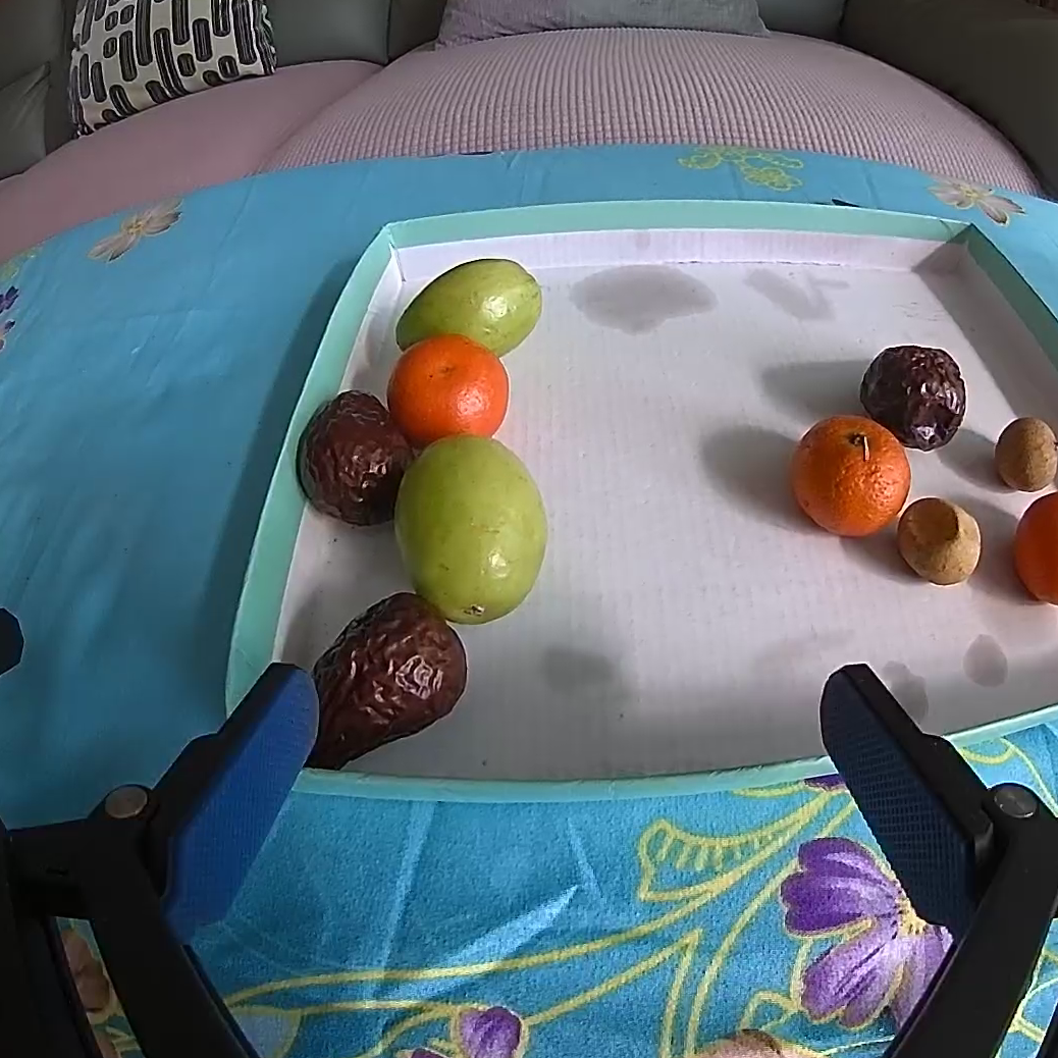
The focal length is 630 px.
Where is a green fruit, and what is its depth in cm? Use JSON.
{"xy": [468, 517], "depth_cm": 14.5}
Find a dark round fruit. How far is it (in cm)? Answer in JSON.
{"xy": [355, 458], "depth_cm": 17.0}
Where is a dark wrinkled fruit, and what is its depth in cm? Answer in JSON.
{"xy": [394, 669], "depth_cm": 12.9}
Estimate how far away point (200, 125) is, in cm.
54.8
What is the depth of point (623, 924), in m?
0.12
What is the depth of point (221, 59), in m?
0.63
